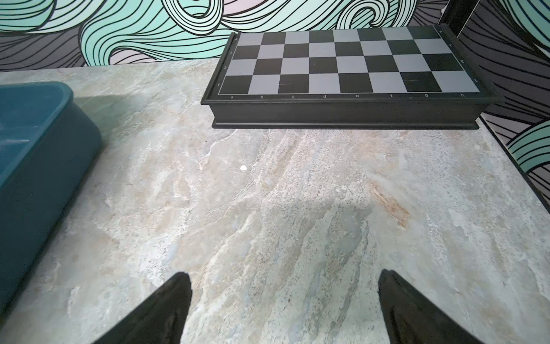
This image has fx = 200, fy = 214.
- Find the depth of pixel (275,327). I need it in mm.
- It's roughly 157 mm from the lens.
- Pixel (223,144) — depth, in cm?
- It's about 26.6 cm away.
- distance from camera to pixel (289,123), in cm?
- I'd estimate 27.3 cm.
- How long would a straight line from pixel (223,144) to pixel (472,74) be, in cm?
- I get 33.4 cm.
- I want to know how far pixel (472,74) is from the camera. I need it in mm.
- I'd estimate 244 mm.
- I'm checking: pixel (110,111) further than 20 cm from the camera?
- yes
